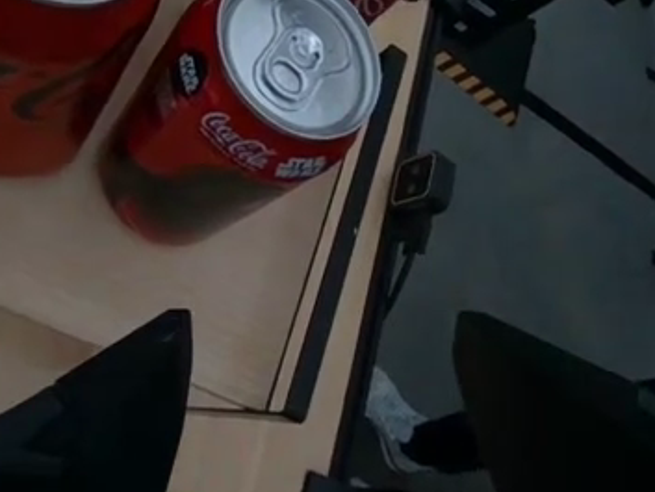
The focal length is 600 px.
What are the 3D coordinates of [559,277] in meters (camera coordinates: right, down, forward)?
(0.738, 0.101, 1.999)

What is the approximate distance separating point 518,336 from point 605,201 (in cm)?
236.7

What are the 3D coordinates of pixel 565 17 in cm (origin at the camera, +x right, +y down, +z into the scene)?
(91.0, -88.1, 238.0)

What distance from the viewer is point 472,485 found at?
5.097ft

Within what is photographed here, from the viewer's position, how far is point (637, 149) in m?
2.456

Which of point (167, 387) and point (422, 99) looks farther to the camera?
point (422, 99)

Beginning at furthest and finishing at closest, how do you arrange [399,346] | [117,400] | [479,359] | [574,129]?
[574,129] → [399,346] → [479,359] → [117,400]

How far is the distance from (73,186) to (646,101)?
9.150 feet

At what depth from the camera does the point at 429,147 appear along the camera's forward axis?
5.977ft

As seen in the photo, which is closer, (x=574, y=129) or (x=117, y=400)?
(x=117, y=400)

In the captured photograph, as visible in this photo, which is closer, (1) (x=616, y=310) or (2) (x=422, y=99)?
(2) (x=422, y=99)

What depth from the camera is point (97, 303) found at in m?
0.242

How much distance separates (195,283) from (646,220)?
245.2 cm

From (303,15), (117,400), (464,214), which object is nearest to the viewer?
(117,400)

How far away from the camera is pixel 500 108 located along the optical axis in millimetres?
2036

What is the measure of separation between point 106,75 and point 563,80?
7.775 feet

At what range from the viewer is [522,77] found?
208.6 centimetres

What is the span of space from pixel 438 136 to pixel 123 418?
6.013 feet

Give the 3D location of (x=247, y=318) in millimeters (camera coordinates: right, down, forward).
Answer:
(-38, 34, 279)

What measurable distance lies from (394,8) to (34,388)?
1.548 feet

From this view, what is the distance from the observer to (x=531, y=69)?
85.93 inches

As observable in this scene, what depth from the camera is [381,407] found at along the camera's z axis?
142.0 cm

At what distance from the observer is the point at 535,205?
2.019 metres
